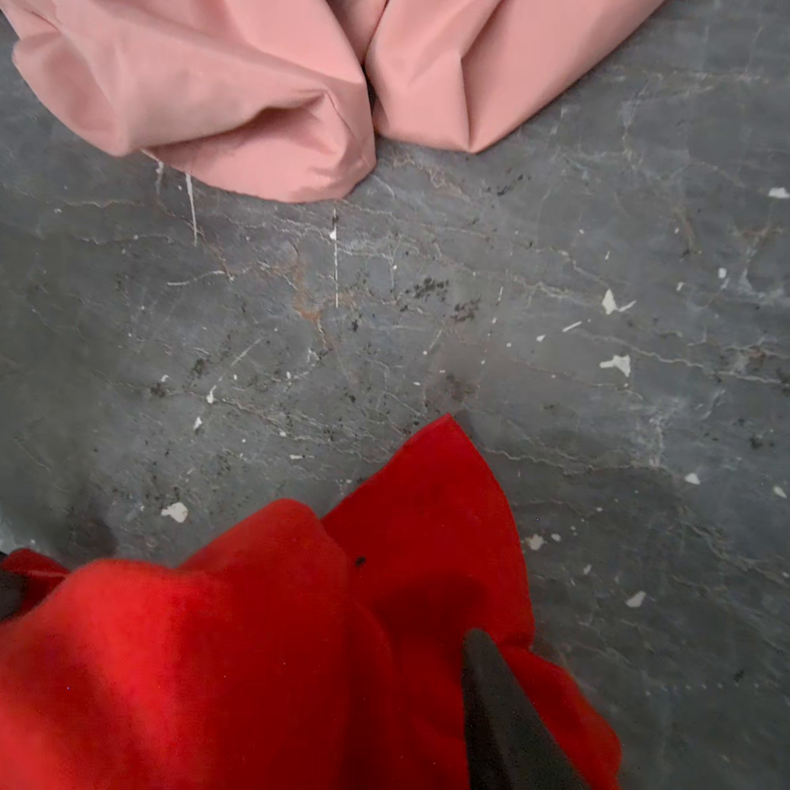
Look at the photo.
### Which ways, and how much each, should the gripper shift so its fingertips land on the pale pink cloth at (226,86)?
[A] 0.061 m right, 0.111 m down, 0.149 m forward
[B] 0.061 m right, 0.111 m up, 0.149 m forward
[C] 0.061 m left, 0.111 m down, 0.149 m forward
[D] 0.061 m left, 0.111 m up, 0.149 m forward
D

